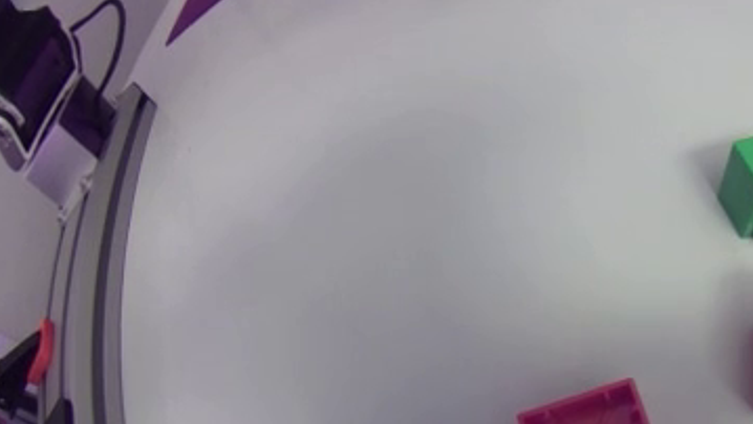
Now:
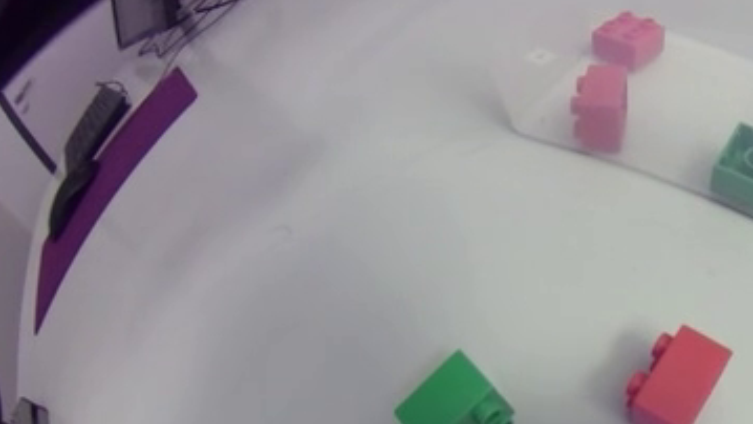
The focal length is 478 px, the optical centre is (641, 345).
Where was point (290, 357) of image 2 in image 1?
[554, 84]
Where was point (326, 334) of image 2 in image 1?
[609, 78]
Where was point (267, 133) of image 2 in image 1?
out of view
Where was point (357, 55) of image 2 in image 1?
out of view
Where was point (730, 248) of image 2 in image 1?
out of view
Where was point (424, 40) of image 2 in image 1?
out of view
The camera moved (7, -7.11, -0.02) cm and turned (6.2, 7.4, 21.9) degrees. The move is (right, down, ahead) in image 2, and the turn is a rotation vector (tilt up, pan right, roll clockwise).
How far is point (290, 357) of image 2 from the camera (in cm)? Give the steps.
Match in image 1: (554, 84)
Lens distortion: too large to triangulate
Estimated depth ≈ 17.9 cm
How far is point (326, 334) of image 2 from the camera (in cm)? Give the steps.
Match in image 1: (609, 78)
Lens distortion: too large to triangulate
Estimated depth ≈ 18.4 cm
